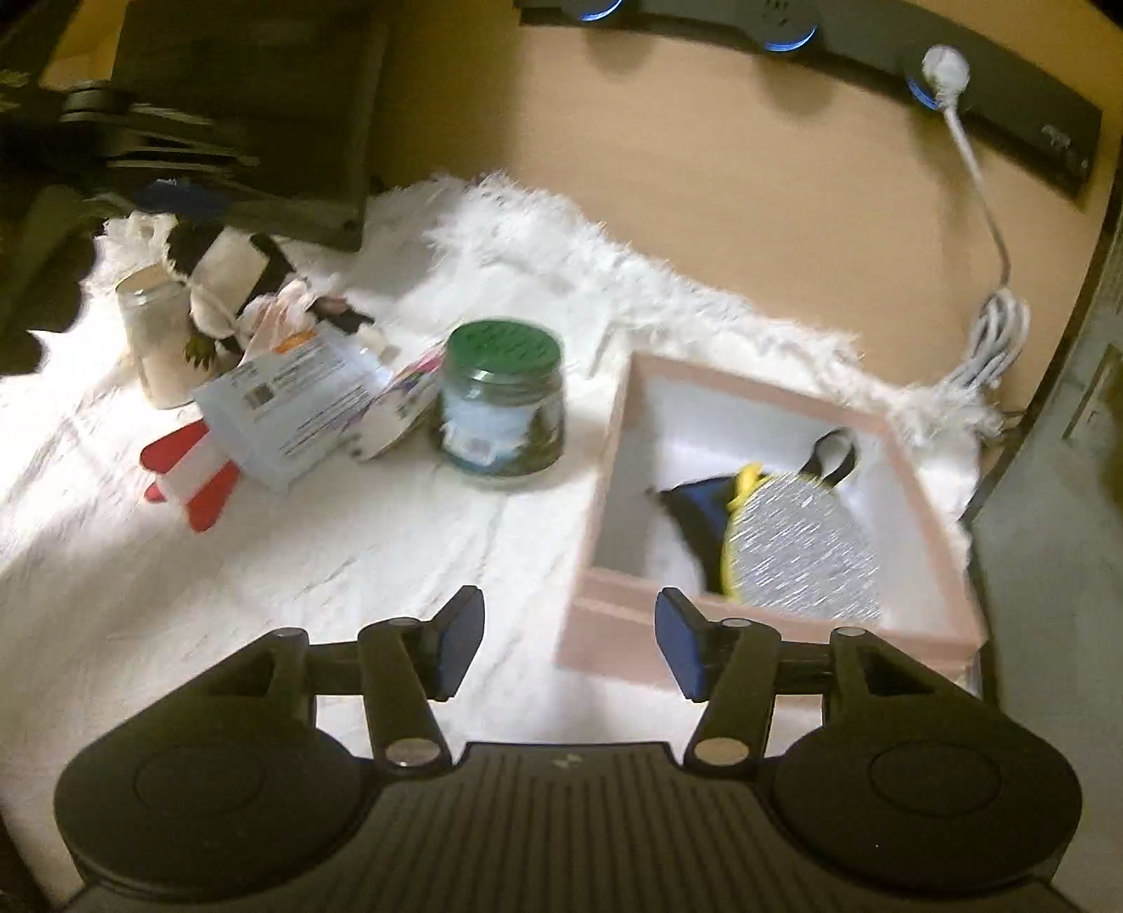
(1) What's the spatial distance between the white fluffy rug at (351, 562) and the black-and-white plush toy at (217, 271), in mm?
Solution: 235 mm
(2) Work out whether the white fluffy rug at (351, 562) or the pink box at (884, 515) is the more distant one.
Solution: the pink box
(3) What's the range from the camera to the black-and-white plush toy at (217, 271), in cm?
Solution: 27.7 cm
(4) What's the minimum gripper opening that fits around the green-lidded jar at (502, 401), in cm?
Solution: 6.7 cm
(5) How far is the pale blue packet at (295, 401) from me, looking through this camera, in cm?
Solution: 27.9 cm
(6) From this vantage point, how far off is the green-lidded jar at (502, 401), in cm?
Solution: 26.1 cm
